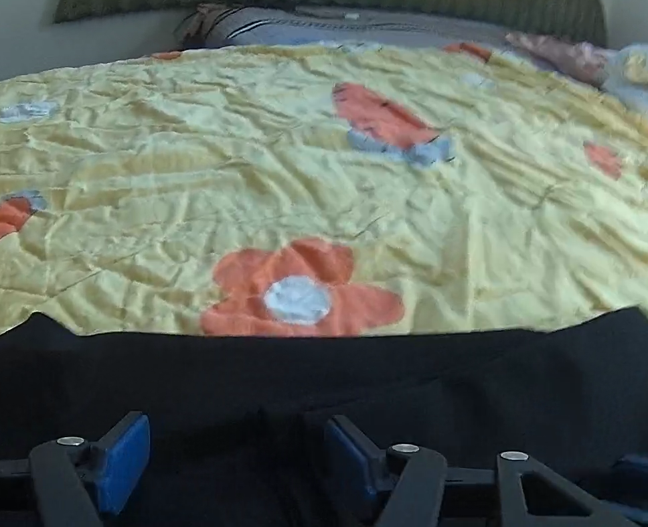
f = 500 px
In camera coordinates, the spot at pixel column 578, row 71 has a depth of 42.0 in.
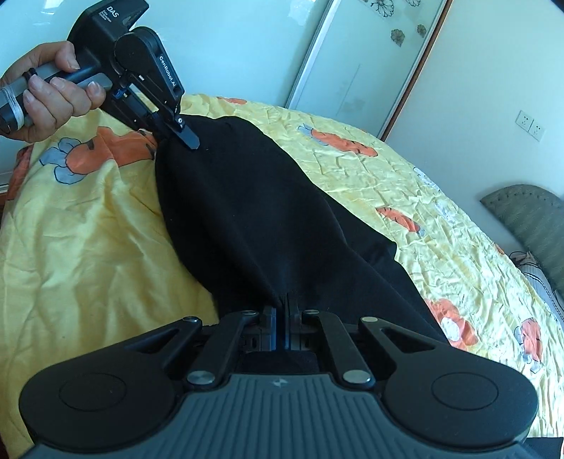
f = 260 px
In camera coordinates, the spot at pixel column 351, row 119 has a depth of 52.7 in.
